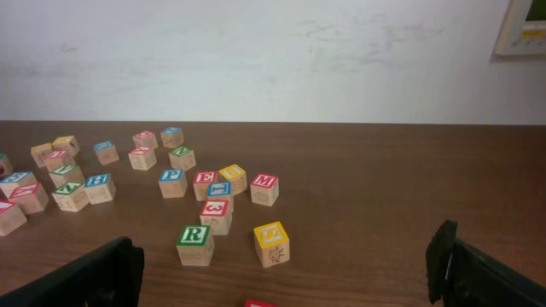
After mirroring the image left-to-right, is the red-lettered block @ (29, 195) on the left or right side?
right
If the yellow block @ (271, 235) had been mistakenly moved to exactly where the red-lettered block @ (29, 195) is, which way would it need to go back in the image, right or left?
right
